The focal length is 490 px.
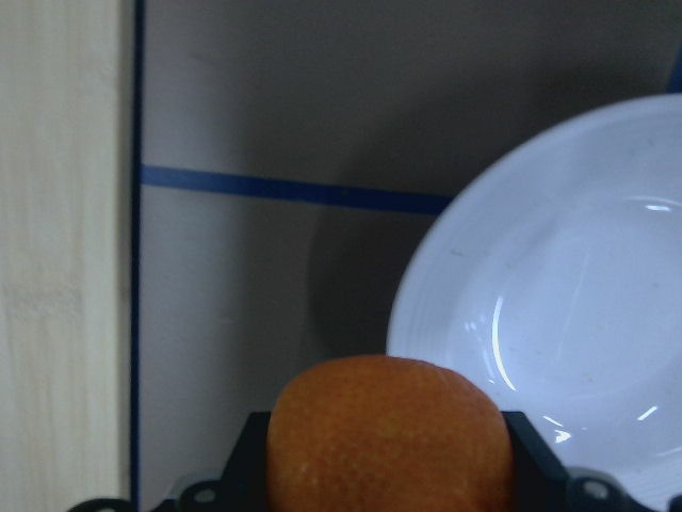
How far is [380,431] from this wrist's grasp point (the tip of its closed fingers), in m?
0.034

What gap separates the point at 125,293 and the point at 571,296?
220mm

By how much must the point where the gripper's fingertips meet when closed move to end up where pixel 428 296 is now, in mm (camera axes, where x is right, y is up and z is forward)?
(26, 40, 64)

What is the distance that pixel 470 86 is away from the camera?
0.214m

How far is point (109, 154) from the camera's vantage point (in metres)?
0.225

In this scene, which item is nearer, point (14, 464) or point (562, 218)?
point (562, 218)

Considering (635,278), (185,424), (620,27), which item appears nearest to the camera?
(620,27)

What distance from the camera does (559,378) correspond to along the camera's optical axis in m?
0.252

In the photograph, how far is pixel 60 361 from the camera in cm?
26.1

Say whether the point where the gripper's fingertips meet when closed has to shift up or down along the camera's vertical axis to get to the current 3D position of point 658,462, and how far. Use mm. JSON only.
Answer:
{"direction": "down", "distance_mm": 48}

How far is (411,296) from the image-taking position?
221 millimetres

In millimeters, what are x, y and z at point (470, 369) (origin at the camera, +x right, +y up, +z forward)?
(63, -55, 246)

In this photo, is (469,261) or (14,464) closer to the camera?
(469,261)

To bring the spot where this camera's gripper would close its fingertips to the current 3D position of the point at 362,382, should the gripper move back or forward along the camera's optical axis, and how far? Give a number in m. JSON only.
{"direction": "back", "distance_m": 0.020}

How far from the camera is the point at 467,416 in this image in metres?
0.134

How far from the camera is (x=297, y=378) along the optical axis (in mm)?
153

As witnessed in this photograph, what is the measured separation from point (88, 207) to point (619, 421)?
0.936ft

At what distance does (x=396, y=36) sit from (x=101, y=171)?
145mm

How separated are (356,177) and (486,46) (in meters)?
0.078

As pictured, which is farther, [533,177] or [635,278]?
[635,278]

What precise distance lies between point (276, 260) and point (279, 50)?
0.095m

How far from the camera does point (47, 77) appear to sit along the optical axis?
0.695ft

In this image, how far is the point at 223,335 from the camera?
258 millimetres

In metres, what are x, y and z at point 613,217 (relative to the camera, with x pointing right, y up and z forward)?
(0.121, 0.018, 0.223)

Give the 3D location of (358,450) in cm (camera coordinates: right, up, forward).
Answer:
(0.4, -4.9, 12.6)

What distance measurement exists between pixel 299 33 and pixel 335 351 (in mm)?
153

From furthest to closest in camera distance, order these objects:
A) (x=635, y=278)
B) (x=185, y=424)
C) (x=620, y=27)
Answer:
(x=185, y=424) → (x=635, y=278) → (x=620, y=27)
